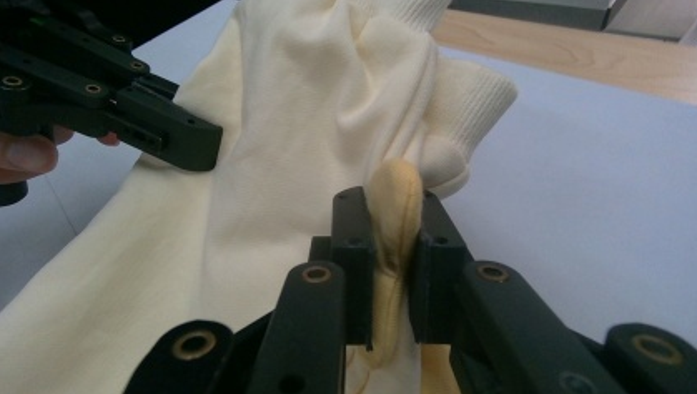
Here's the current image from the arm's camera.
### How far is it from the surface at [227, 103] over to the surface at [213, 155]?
About 2.2 centimetres.

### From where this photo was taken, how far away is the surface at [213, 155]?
Around 14.7 centimetres.

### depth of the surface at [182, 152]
About 14.1 centimetres.

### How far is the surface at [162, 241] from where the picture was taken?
Depth: 16.0 centimetres.

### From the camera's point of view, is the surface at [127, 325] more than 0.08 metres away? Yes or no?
Yes.

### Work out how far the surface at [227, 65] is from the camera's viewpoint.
Estimated at 14.1 centimetres.

